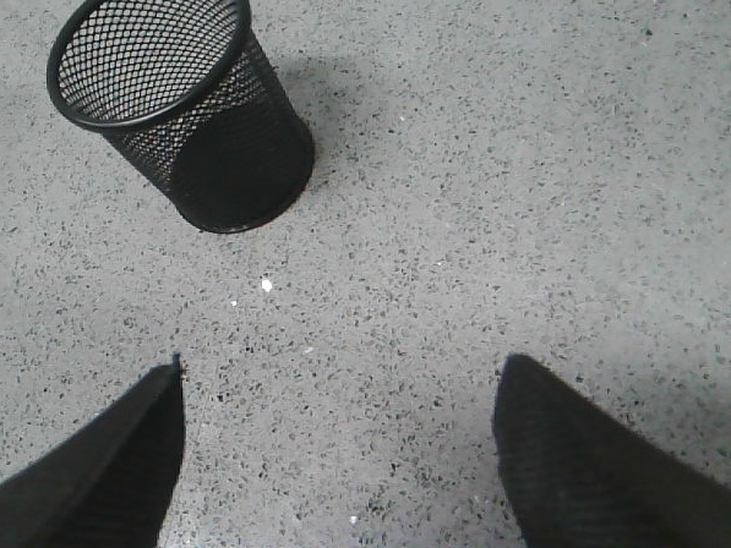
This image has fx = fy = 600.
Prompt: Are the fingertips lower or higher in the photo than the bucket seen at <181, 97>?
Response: lower

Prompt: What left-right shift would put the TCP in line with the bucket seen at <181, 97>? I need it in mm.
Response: left 59 mm

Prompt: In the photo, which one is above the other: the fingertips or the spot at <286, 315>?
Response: the spot at <286, 315>

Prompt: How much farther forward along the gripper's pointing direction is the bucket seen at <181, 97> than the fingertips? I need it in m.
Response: about 0.129 m

